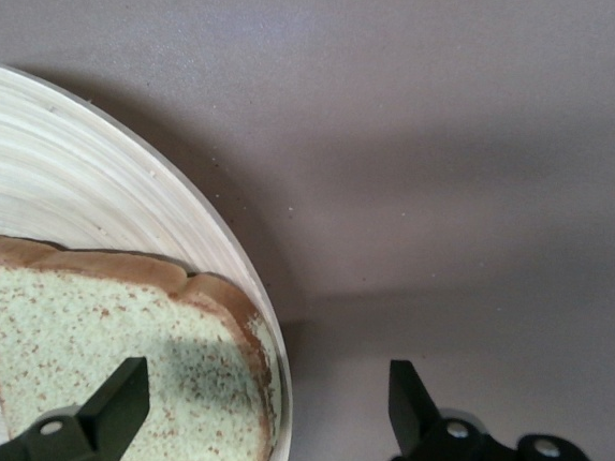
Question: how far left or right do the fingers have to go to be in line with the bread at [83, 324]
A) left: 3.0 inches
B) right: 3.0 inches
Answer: A

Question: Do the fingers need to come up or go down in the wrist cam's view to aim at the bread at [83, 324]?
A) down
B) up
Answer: B

